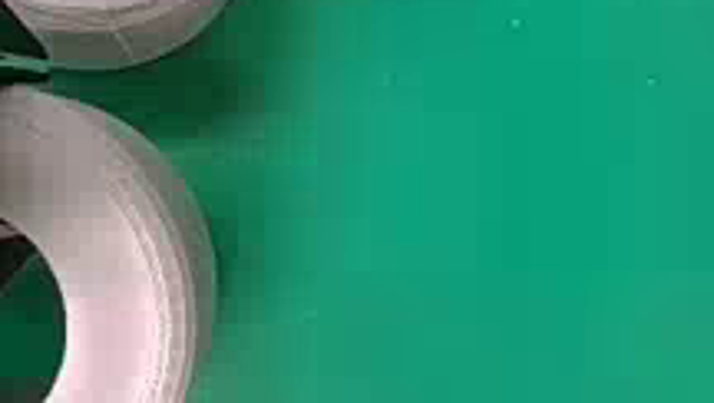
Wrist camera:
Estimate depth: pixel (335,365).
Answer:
9.6 inches
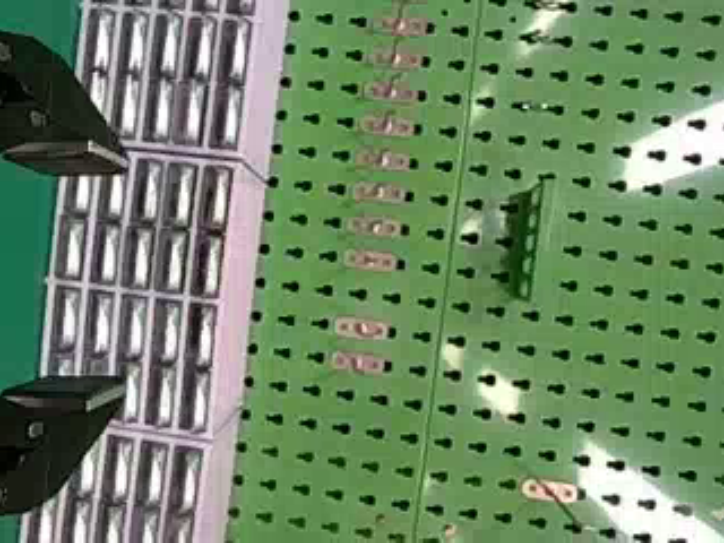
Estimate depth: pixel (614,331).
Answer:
28.3 inches
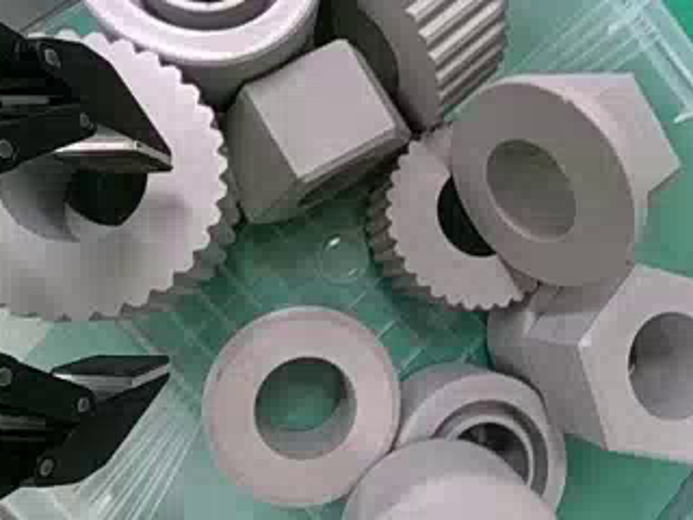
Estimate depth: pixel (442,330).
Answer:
11.8 inches
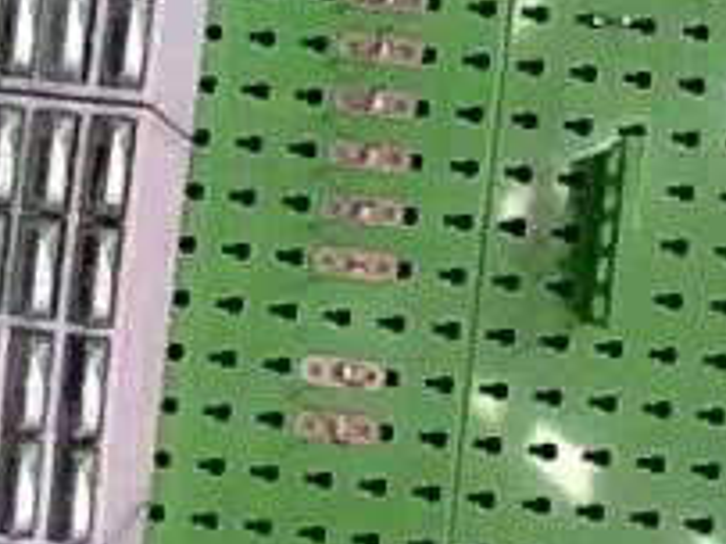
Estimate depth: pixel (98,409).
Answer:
22.0 inches
